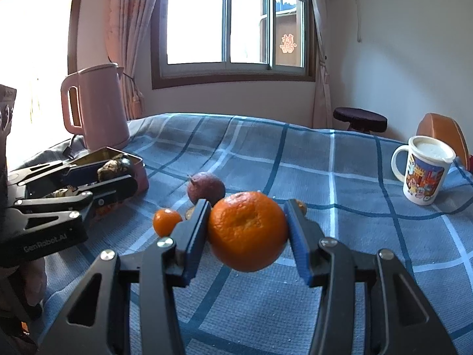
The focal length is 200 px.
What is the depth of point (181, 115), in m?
0.52
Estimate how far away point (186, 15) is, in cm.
116.6
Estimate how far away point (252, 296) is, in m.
0.15
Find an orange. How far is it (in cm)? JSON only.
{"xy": [247, 224], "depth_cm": 9.5}
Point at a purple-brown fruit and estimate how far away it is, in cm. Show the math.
Pixel: (205, 185)
Endpoints: (187, 186), (225, 191)
Size in the image = √((225 - 187)² + (191 - 186)²) = 38 px
Actual size ≈ 4.9 cm
Depth = focal length · actual size / size in the image = 200 · 4.9 / 38 = 25.8 cm
